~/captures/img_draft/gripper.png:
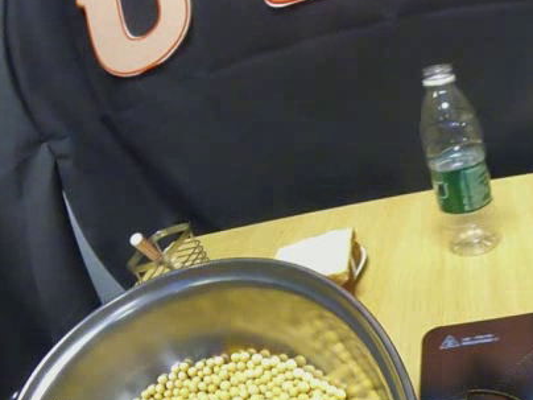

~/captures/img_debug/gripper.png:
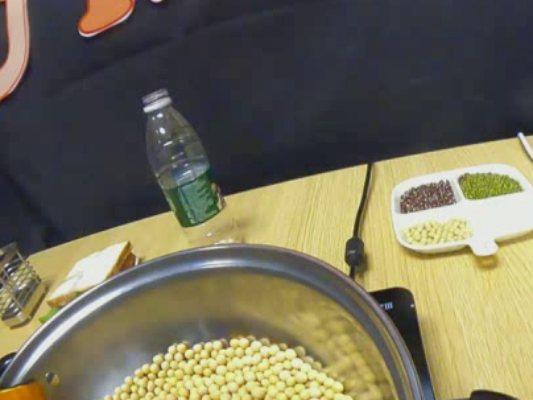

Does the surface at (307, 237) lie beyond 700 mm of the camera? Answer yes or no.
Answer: No
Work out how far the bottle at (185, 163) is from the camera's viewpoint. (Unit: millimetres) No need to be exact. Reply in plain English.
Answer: The distance from the camera to the bottle at (185, 163) is 468 mm.
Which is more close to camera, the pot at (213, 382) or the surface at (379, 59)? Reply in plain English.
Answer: Between the pot at (213, 382) and the surface at (379, 59), the lens is nearest to the pot at (213, 382).
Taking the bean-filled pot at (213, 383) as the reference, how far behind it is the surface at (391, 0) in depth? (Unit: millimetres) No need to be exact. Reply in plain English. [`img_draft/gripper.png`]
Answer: The depth gap between the bean-filled pot at (213, 383) and the farther surface at (391, 0) is 290 mm.
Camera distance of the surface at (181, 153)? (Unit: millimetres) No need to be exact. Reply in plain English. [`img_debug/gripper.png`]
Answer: Relative to the camera, the surface at (181, 153) sits at a depth of 465 mm.
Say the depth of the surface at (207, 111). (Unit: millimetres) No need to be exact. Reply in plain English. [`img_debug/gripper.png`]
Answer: The camera is separated from the surface at (207, 111) by 692 mm.
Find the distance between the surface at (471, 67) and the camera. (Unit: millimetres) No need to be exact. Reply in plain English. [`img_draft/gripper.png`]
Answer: The surface at (471, 67) lies at roughly 551 mm from the camera.
